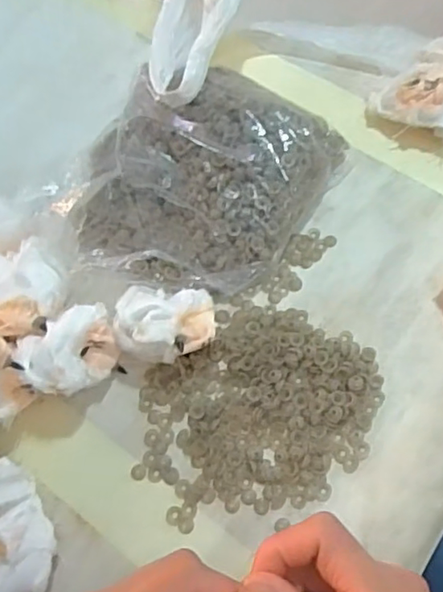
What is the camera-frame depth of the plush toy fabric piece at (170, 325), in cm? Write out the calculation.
Opposite edges: (112, 324), (216, 324)
True span across the line of sight ≈ 6.3 cm
Span in the image = 216 - 112 = 104 px
Focal length ≈ 580 px
Depth = focal length × true span / span in the image = 580 × 6.3 / 104 = 35.1 cm
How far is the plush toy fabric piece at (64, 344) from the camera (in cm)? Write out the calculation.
Opposite edges: (20, 379), (111, 329)
True span across the line of sight ≈ 6.2 cm
Span in the image = √((111 - 20)² + (379 - 329)²) = 104 px
Depth = focal length × true span / span in the image = 580 × 6.2 / 104 = 34.6 cm
